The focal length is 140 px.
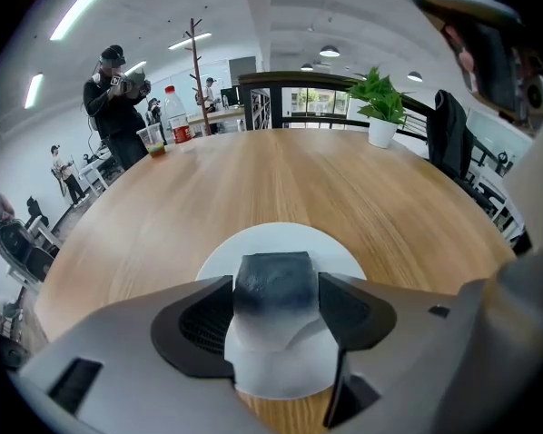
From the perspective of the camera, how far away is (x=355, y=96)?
0.317 meters

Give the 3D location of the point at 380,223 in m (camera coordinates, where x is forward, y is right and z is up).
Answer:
(0.157, 0.149, -0.011)

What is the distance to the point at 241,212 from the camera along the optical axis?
189 millimetres

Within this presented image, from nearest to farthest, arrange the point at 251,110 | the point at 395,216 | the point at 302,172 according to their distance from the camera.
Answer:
the point at 395,216
the point at 302,172
the point at 251,110

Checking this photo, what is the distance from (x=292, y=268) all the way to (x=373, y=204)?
0.613 feet

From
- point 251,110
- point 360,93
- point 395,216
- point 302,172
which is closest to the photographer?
point 395,216

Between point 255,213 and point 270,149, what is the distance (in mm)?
243

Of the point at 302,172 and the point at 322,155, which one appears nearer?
the point at 302,172

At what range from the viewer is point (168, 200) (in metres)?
0.220

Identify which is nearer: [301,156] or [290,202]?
[290,202]

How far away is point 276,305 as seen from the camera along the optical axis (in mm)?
69

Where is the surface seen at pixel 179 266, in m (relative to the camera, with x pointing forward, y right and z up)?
(0.135, -0.104, -0.057)

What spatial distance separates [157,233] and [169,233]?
0.024m

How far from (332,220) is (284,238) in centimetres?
7.1

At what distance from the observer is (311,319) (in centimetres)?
7.0

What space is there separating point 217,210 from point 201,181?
10.7 centimetres

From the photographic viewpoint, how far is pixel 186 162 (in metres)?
0.331

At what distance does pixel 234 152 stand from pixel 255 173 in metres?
0.152

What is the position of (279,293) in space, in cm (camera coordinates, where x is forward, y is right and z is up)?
(7.1, 0.4, -4.3)

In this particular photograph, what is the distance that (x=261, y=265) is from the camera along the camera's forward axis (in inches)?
3.22

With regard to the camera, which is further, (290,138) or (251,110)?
(251,110)

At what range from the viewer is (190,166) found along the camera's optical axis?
312 millimetres

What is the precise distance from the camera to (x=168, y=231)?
0.169 meters
